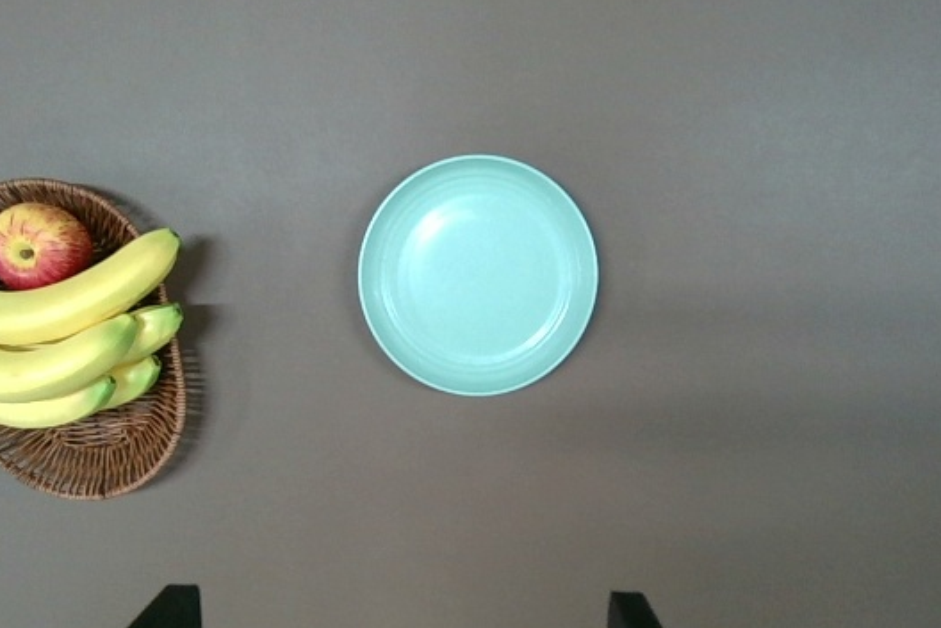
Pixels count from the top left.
[request] Could you tell me the width of the plate? Roughly is fine.
[reply] 20 centimeters
[request] I'd like the distance from the camera to the plate. Roughly is fine.
[reply] 59 centimeters
[request] What's the depth to the apple? Roughly is fine.
[reply] 54 centimeters
